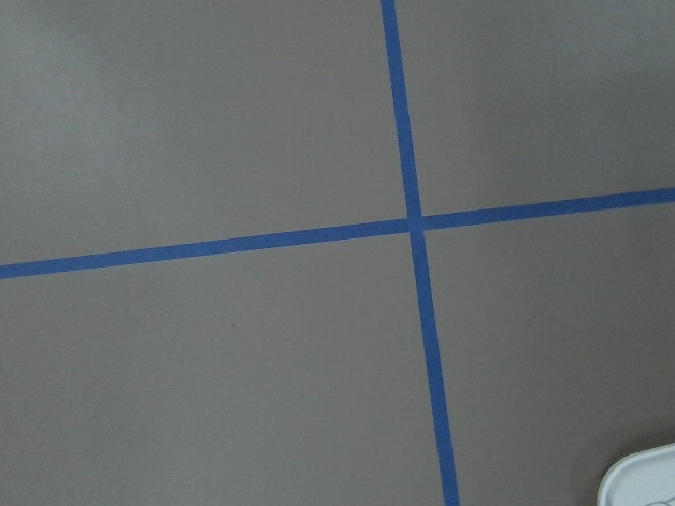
[INFO] depth to the spot at (243, 439) (cm): 34
[INFO] depth reading for the spot at (350, 246) (cm): 35
[INFO] the spot at (513, 33) depth value (cm): 36
